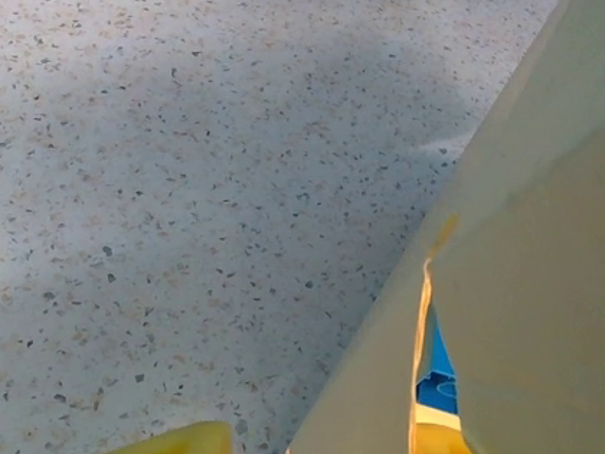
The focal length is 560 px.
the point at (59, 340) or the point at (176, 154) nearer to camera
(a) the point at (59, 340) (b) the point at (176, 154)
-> a
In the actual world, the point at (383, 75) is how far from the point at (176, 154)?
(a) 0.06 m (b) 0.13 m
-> b
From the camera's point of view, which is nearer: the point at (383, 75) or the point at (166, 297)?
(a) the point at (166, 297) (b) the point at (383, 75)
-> a
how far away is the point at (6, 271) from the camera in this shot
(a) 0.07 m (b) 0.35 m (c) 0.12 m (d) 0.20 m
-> d
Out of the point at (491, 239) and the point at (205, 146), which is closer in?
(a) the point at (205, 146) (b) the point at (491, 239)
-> b
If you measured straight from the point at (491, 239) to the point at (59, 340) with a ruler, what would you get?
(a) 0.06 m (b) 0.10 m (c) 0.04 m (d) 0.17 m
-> d
